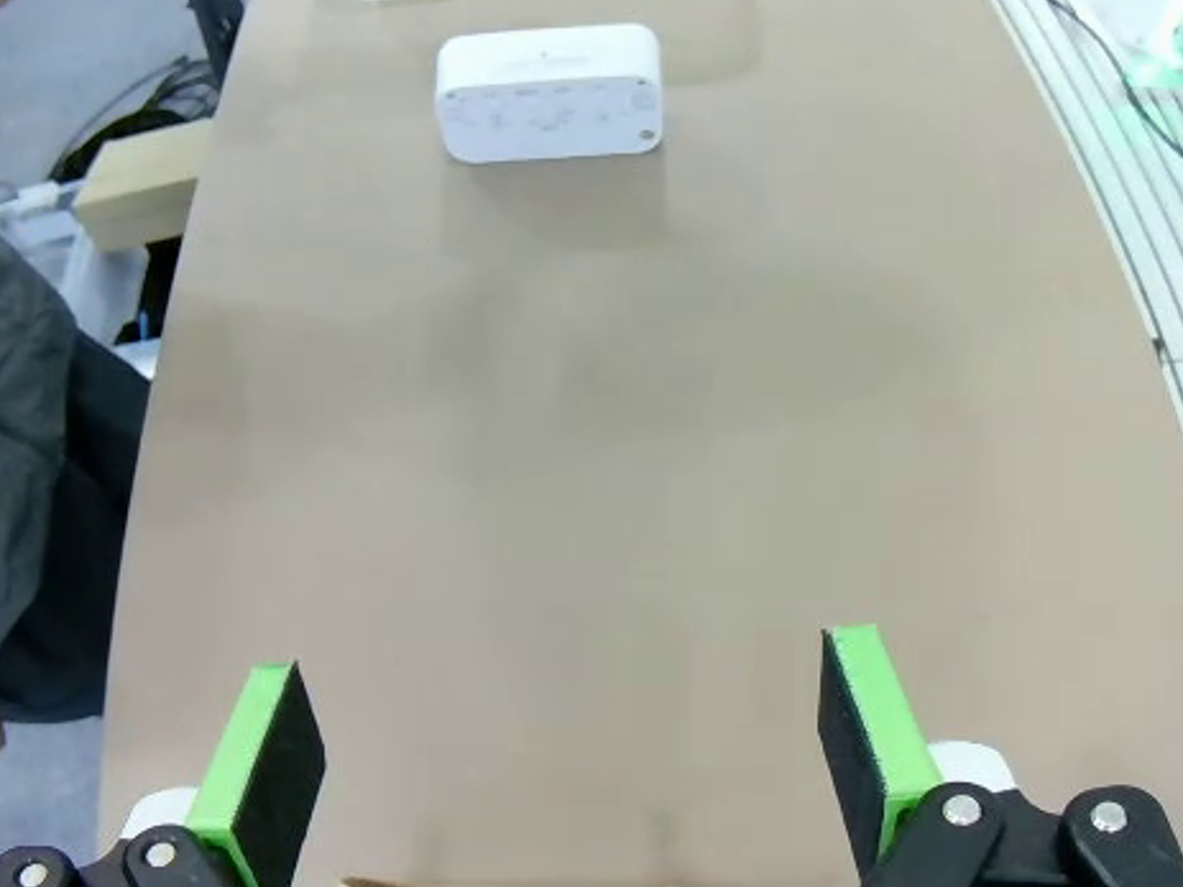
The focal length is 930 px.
how long is the thing, the white clock at column 550, row 90
1) 27.1 centimeters
2) 19.0 centimeters
3) 13.3 centimeters
=> 3) 13.3 centimeters
What distance separates the white clock at column 550, row 90 from the camera?
1) 52.0 centimeters
2) 27.5 centimeters
=> 1) 52.0 centimeters
